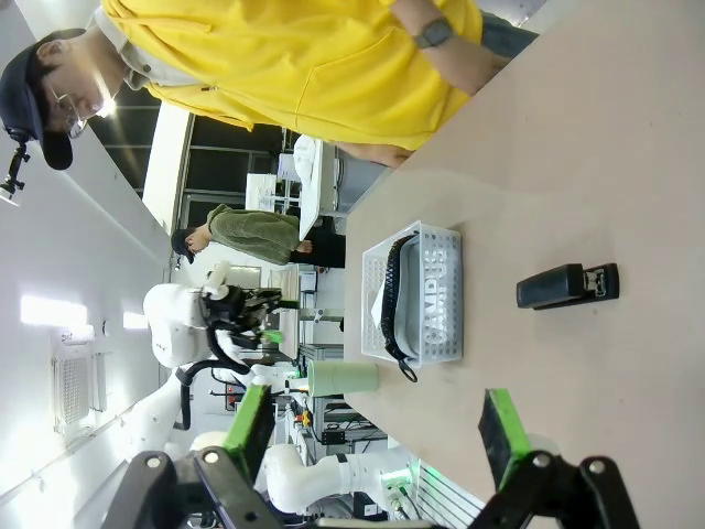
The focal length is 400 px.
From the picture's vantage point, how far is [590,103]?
1.028 ft

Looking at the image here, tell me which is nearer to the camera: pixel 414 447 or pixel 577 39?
pixel 577 39

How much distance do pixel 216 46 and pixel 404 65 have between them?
25.7cm

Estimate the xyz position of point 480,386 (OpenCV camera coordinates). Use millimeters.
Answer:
(172, 138, 476)

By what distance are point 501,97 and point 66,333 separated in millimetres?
2863

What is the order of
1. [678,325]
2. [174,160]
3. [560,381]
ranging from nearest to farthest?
[678,325] → [560,381] → [174,160]

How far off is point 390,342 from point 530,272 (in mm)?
200

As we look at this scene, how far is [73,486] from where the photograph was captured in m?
2.019

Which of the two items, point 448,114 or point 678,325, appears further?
point 448,114

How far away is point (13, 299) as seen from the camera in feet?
5.742

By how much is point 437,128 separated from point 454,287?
26.0 cm

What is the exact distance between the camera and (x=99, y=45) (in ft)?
1.451

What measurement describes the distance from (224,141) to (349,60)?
3.831m

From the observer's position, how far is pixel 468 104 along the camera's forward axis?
501mm

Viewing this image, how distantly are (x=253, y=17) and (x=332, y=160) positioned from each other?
80.0cm

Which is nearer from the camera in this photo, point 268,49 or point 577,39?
point 577,39

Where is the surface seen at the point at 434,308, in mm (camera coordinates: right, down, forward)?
(115, 40, 506)

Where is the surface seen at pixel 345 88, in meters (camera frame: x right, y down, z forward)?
(0.001, -0.261, 0.516)

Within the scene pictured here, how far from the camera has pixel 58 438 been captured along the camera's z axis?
1.983 meters

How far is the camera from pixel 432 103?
54.6 cm

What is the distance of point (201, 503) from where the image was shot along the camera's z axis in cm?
8.9

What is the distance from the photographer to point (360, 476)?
850 mm

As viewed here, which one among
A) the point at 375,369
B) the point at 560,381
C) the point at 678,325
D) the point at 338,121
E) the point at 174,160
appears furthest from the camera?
the point at 174,160
